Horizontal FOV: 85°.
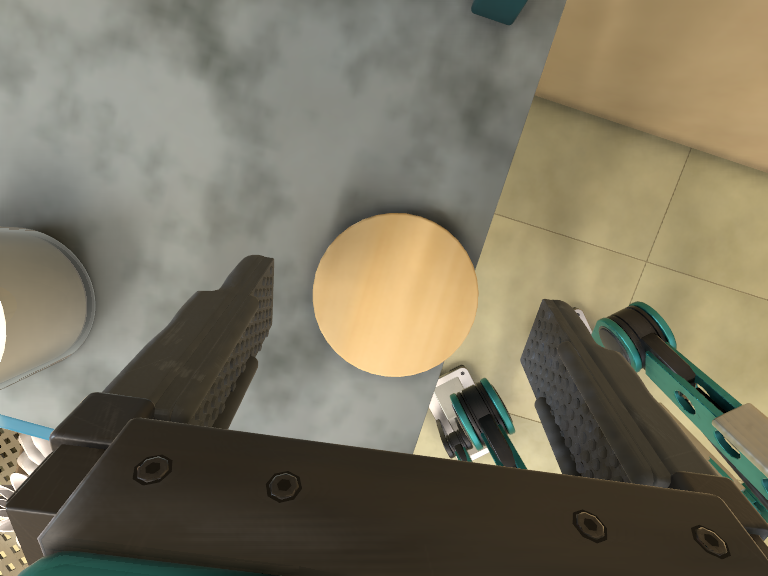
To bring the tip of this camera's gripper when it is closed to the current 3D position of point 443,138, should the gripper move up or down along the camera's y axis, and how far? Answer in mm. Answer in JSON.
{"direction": "up", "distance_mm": 78}

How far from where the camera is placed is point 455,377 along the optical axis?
91.5 centimetres

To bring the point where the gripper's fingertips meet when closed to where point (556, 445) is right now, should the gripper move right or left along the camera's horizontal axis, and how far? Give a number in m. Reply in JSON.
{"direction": "right", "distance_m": 0.042}

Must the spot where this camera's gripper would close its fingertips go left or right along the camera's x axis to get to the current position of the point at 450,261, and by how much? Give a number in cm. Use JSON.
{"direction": "right", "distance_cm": 2.3}

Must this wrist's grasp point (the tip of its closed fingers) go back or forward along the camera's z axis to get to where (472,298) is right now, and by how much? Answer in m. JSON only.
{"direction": "forward", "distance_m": 0.040}

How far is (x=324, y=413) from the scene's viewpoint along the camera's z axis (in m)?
0.212

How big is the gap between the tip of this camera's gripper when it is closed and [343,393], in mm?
77

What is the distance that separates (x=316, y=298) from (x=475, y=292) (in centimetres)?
7.3

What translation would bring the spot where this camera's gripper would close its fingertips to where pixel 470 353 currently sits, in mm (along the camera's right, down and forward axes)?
(186, 138, 779)

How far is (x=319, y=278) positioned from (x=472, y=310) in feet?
0.237

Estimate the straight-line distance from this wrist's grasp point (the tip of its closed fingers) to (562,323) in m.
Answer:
0.054

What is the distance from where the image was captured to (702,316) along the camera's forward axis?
92.6 centimetres

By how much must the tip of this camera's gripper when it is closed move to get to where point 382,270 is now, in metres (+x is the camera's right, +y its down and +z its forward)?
(-0.008, -0.017, 0.037)

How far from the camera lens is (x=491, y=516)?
0.058 metres

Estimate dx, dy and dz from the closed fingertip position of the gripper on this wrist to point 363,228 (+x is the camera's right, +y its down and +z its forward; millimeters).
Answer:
(-16, -35, 35)

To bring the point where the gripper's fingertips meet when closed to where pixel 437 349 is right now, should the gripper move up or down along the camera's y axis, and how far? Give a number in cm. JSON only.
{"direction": "down", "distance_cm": 2.0}

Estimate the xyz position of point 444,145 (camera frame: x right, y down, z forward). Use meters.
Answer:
(0.028, -0.066, 0.194)

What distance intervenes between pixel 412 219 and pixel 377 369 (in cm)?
7.2

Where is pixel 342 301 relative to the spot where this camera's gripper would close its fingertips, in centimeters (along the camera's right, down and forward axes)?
(-2.6, -0.2, 3.9)

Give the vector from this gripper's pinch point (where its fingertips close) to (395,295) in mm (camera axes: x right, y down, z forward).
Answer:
(-2, -5, 39)
